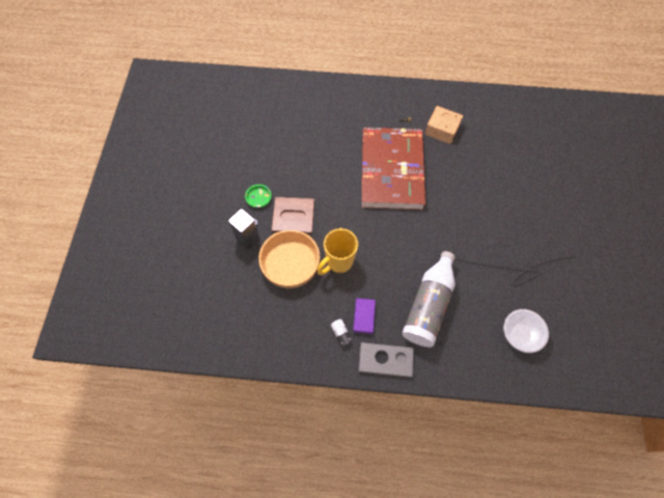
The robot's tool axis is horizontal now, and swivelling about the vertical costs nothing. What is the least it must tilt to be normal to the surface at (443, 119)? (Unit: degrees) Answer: 85°
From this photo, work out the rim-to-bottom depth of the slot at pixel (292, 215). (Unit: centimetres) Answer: 1.0 centimeters
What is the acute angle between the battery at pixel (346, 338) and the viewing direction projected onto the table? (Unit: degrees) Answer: 26°
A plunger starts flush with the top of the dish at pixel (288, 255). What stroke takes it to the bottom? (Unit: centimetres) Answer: 3.6 centimeters
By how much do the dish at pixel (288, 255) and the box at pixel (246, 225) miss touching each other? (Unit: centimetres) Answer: 3.1 centimeters
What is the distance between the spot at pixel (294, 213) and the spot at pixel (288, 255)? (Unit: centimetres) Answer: 11.7 centimeters
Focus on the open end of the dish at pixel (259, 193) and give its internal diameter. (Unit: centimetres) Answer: 5.7 centimeters
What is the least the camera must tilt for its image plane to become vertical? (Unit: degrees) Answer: 66°
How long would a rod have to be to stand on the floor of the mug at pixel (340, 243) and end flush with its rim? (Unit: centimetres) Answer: 9.4 centimeters
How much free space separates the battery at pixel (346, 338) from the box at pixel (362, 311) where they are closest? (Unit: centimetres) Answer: 1.3 centimeters
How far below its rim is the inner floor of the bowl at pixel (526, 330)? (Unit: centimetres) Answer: 2.8 centimeters
